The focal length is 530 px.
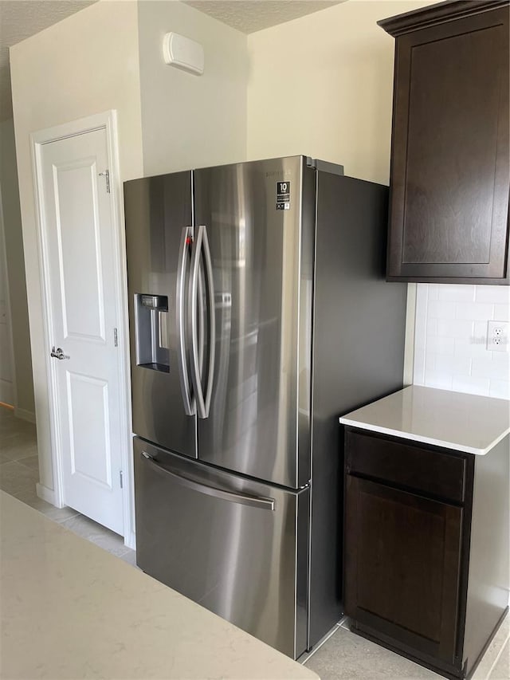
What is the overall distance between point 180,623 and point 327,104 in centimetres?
249

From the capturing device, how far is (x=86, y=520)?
10.1ft

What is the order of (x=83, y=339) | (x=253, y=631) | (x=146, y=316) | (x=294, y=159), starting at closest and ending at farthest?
(x=294, y=159) → (x=253, y=631) → (x=146, y=316) → (x=83, y=339)

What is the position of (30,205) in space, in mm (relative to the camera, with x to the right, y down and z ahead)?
(-1295, -778, 3053)

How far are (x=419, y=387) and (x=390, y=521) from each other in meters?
0.73

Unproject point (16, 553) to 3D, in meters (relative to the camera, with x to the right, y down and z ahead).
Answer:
(-0.42, 0.37, 0.92)

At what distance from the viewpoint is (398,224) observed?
2.07 meters

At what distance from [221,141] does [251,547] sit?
2.00 m

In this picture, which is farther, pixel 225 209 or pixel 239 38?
pixel 239 38

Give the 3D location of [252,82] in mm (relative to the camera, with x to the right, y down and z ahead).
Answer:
(-15, -1418, 2912)

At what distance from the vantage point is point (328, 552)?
81.7 inches

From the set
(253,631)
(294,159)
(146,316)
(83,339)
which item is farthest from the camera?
(83,339)

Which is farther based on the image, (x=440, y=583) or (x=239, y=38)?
(x=239, y=38)

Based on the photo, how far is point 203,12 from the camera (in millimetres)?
2557

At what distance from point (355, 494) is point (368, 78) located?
1.86m

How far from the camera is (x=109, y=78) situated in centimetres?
246

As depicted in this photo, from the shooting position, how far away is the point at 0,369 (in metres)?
5.30

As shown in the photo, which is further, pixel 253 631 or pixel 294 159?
pixel 253 631

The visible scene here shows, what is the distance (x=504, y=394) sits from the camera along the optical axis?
2232 mm

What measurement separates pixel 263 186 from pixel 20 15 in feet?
5.67

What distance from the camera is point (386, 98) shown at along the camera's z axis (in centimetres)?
240

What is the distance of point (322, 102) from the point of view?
104 inches

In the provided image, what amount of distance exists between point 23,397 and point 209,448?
3481mm
